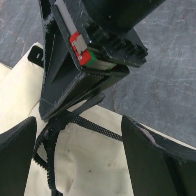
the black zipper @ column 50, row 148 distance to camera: 170mm
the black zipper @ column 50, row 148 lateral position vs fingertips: 27mm left
